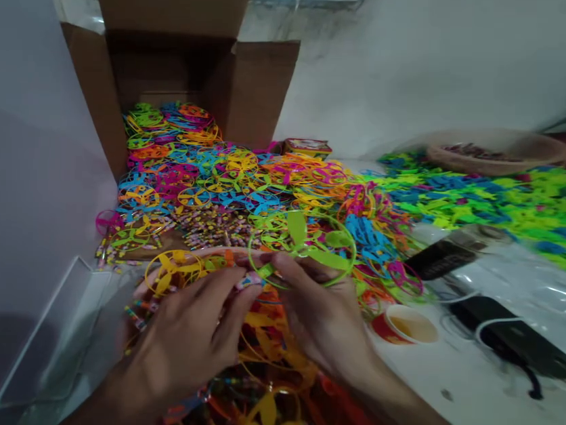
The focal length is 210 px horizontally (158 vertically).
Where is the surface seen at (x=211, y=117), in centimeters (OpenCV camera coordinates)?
(-25.2, -47.5, 75.2)

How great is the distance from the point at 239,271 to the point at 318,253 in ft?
0.24

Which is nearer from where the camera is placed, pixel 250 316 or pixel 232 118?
pixel 250 316

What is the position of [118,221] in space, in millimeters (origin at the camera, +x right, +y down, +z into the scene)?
(-431, 37, 469)

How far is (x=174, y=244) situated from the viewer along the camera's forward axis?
1.593 feet

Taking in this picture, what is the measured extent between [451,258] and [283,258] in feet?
1.74

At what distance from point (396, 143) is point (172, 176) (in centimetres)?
124.6

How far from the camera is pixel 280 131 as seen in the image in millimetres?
1204

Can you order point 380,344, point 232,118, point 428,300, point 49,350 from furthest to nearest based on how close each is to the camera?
point 232,118
point 428,300
point 380,344
point 49,350

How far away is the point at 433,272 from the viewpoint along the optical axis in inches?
25.70

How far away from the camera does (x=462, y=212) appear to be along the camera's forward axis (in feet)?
3.17

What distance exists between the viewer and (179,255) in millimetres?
328

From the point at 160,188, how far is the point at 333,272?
56.9 cm

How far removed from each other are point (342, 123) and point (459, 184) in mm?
569

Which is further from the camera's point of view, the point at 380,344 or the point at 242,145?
the point at 242,145

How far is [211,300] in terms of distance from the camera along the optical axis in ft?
0.51

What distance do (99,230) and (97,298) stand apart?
192 mm

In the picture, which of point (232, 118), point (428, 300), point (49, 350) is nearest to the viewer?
point (49, 350)

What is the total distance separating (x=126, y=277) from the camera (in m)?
0.38

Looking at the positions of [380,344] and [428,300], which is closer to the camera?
[380,344]

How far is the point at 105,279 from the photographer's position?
14.03 inches

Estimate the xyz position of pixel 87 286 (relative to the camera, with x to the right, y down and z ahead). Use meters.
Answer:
(-0.378, 0.205, 0.330)

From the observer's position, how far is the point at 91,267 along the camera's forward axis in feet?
1.17
